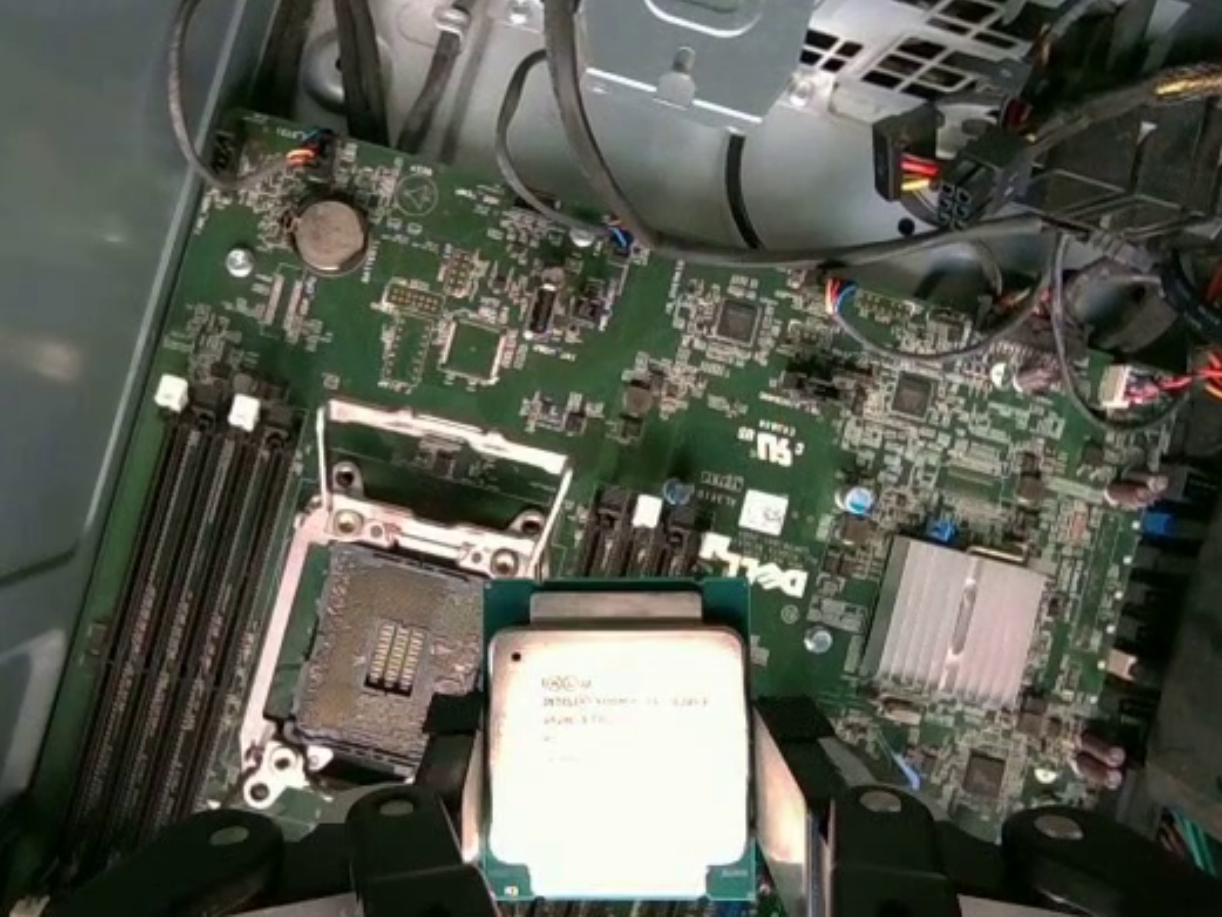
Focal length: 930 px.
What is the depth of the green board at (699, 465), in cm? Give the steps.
Real size ~ 30.2 cm
Opposite edges: (186, 256), (1109, 633)
Size in the image = sqrt((1109 - 186)**2 + (633 - 256)**2) = 997 px
Distance from the camera = focal length * real size / size in the image = 930 * 30.2 / 997 = 28.2 cm
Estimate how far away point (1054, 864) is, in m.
0.095
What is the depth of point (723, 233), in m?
0.293
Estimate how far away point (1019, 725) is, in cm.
28.2
